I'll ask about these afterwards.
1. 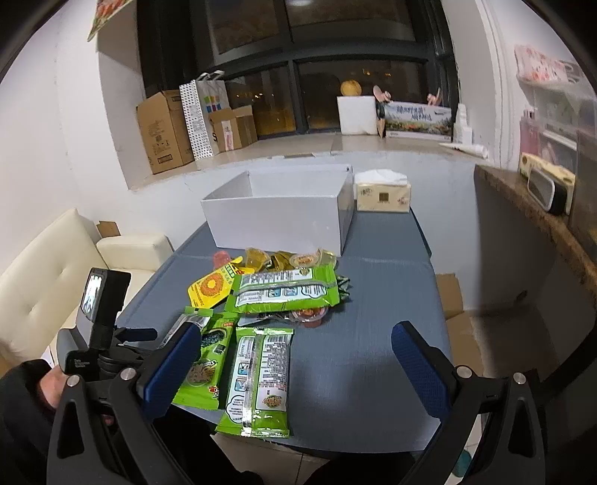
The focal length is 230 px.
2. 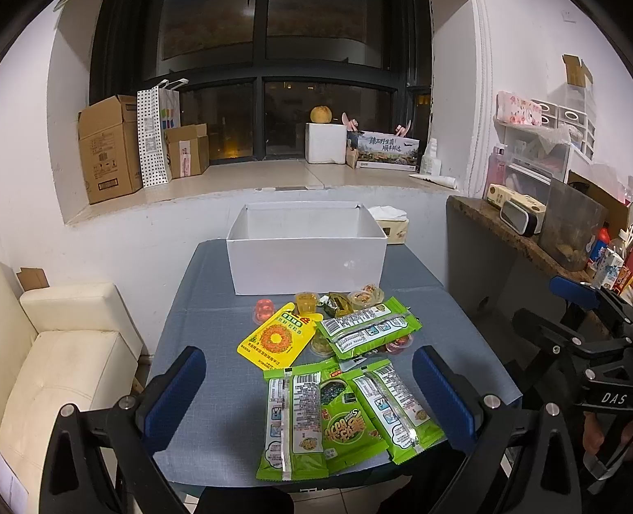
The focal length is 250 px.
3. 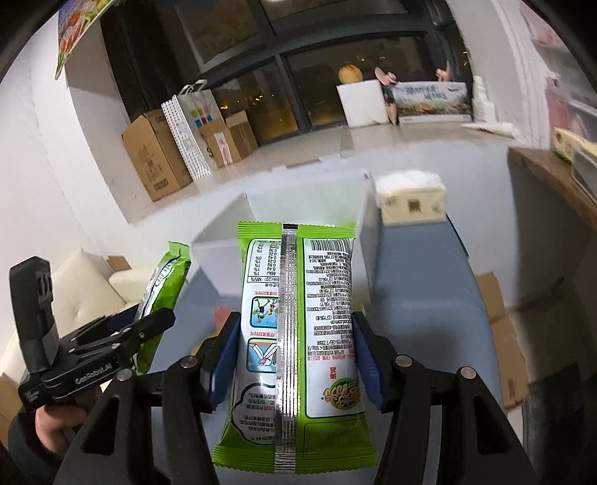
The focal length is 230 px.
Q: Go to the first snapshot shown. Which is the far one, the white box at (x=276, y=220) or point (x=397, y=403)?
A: The white box at (x=276, y=220).
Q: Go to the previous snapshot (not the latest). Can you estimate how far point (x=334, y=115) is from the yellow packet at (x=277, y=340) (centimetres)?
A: 113.3 centimetres.
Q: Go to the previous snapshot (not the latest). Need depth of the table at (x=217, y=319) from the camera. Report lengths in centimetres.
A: 41.0 centimetres.
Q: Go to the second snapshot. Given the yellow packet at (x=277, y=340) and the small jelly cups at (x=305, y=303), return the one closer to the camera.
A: The yellow packet.
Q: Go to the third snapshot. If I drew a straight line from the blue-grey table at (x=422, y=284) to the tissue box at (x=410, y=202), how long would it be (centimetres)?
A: 16.7 centimetres.
